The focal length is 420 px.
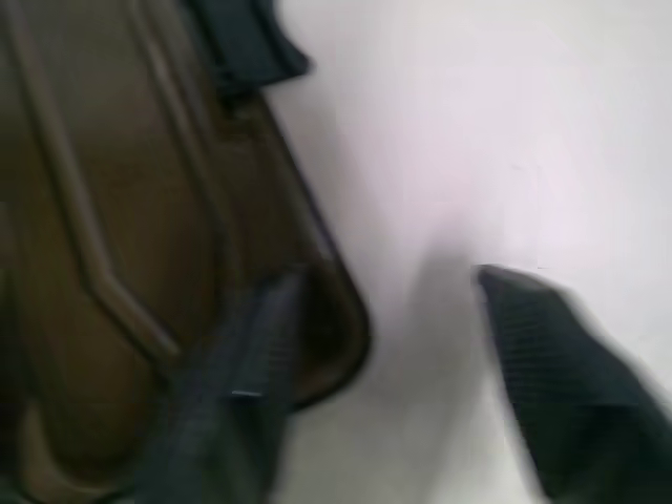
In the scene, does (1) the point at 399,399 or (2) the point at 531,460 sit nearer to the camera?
(2) the point at 531,460

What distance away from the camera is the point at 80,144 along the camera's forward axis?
113mm

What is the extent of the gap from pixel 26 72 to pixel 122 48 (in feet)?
0.091

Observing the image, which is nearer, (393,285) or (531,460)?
(531,460)

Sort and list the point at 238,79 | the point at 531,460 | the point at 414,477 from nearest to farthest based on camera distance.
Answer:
the point at 531,460, the point at 414,477, the point at 238,79

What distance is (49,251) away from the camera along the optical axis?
0.100m

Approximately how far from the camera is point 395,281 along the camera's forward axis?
0.352ft

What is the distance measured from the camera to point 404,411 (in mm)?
98

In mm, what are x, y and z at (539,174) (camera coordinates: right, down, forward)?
(61, -22, 120)

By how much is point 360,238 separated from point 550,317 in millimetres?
52

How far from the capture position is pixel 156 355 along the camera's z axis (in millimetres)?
95

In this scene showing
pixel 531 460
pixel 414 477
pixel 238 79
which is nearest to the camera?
pixel 531 460

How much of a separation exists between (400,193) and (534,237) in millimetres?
39

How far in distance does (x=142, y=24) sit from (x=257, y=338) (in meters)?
0.113

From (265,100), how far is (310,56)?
22mm

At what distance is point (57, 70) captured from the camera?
12.1 centimetres

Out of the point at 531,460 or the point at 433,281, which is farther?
the point at 433,281

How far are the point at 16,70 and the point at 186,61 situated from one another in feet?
0.161

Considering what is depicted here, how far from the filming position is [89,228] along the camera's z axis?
0.333 feet

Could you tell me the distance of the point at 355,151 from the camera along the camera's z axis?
120mm

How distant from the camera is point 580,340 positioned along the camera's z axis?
0.067 meters

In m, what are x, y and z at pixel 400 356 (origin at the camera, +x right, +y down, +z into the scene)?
(0.017, 0.026, 0.101)

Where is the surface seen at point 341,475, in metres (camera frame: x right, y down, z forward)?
(0.003, 0.051, 0.093)
